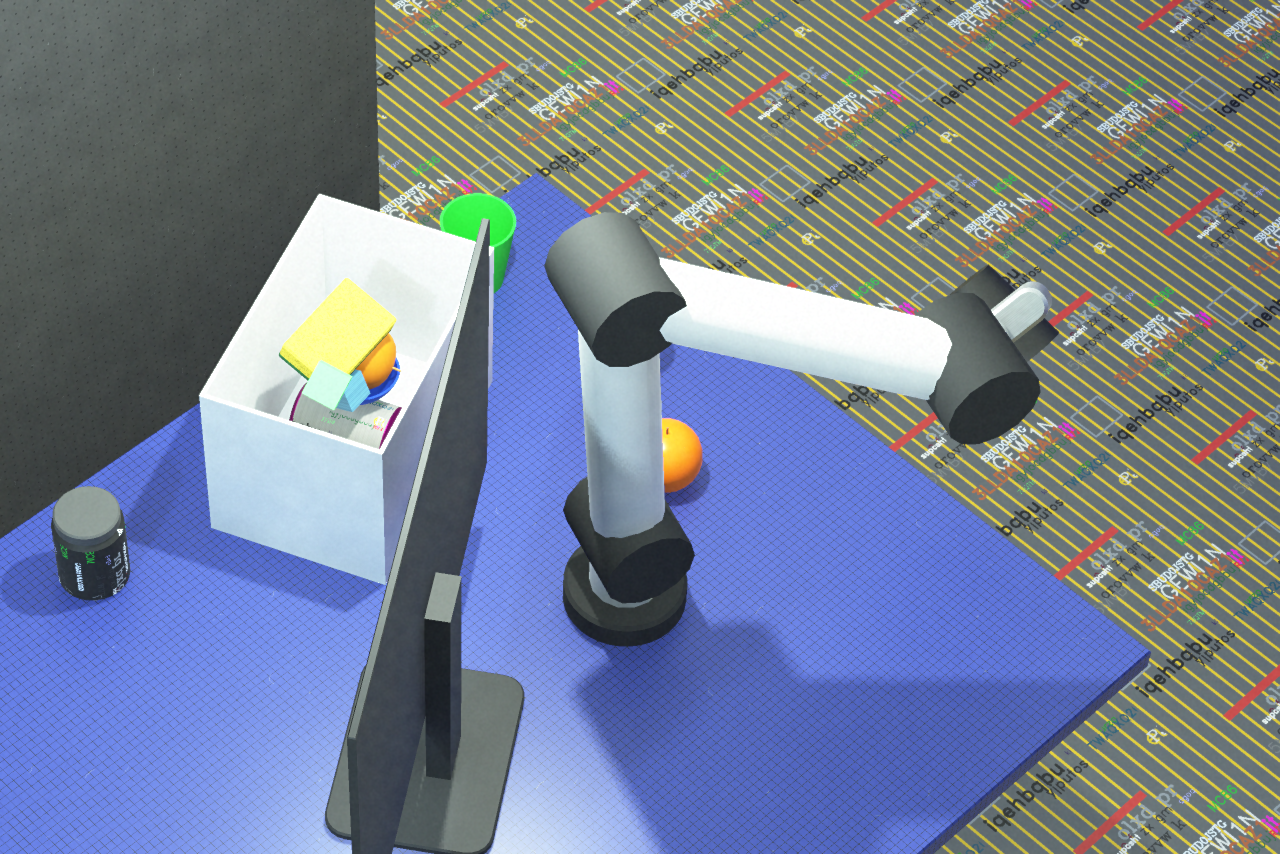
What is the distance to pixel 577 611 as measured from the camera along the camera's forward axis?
139.01 inches

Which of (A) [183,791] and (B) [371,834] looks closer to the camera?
(B) [371,834]

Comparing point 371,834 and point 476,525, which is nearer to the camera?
point 371,834

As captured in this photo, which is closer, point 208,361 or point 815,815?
point 815,815

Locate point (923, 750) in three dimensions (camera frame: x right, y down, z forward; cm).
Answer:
(28.9, 32.9, 347.8)

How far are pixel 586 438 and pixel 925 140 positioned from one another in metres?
2.061

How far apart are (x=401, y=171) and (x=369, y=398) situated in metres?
1.652

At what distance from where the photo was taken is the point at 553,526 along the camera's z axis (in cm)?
363.8

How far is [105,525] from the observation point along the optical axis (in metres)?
3.477

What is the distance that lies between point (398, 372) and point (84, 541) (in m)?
0.388

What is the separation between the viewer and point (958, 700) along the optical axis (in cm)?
351.9

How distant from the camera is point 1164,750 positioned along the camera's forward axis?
460.1cm

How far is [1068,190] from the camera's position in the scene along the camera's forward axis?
524.6 cm

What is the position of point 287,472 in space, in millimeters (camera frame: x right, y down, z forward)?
(-360, 47, 3492)

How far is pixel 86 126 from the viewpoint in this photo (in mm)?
3779

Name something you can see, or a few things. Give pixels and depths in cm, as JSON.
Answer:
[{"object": "jar", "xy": [90, 543], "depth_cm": 347.4}, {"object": "sponge", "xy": [338, 332], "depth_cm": 355.5}]

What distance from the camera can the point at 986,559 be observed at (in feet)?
11.926

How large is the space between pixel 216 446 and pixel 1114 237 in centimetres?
206.7
